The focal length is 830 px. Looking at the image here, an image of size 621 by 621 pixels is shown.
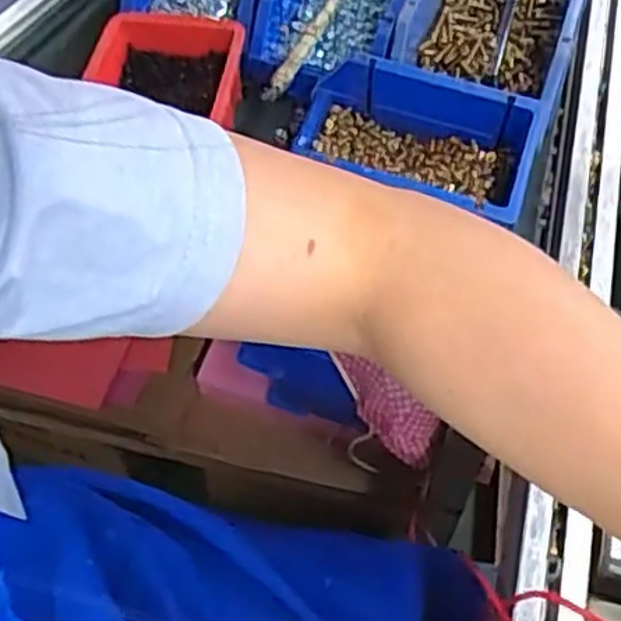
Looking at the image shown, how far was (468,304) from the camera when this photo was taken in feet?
0.942

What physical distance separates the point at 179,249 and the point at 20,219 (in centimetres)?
4.8

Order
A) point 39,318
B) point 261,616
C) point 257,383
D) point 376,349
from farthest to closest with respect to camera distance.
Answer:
point 257,383, point 261,616, point 376,349, point 39,318

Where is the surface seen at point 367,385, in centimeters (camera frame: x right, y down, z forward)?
(4.7, 6.0, 67.6)

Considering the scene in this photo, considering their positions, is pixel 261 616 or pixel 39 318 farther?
pixel 261 616

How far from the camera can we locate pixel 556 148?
61.4 centimetres

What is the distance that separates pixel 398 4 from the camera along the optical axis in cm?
57.6

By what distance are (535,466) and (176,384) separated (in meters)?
0.667

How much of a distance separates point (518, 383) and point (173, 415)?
667 millimetres

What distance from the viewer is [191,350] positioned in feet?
3.009

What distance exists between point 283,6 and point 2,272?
460 mm

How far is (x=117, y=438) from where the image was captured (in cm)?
89.2

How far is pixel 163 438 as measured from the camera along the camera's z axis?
89.1 centimetres

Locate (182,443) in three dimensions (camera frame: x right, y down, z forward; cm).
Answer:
(-13.0, 13.5, 88.9)

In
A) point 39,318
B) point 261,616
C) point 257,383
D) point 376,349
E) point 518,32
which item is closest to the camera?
point 39,318

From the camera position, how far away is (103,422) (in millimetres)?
896

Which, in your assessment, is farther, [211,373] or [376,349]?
[211,373]

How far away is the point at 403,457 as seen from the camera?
0.719 m

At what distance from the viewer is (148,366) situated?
3.012 feet

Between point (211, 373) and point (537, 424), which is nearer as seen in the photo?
point (537, 424)

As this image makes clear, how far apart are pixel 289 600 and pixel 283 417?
13.32 inches

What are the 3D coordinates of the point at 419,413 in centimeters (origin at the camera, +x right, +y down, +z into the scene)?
(9.0, 8.4, 68.4)

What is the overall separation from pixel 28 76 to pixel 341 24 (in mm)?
418
